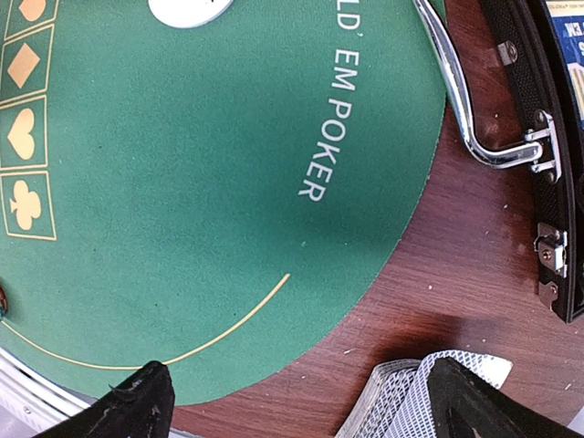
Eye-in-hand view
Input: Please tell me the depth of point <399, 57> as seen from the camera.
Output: Approx. 12.3 cm.
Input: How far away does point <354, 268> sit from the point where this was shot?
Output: Approx. 14.8 cm.
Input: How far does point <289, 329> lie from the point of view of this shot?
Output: Approx. 15.7 cm.
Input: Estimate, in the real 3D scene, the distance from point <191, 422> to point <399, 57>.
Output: Approx. 26.3 cm.
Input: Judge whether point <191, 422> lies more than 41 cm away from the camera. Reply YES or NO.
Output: NO.
